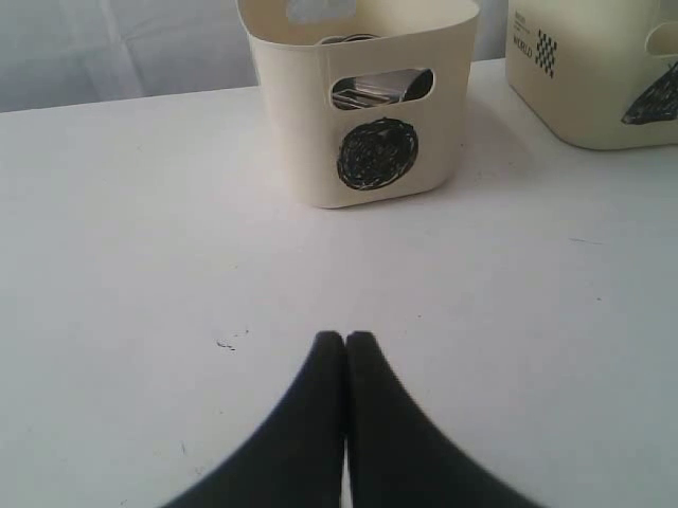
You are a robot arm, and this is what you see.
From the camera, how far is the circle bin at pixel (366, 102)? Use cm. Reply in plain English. The circle bin at pixel (366, 102) is at a depth of 39 cm.
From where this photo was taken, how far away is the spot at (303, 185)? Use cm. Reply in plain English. The range from the camera to the spot at (303, 185) is 43 cm.
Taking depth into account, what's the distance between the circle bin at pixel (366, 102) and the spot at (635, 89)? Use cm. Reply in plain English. In the real scene, the circle bin at pixel (366, 102) and the spot at (635, 89) are separated by 24 cm, point to point.
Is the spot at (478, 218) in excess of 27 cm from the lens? yes
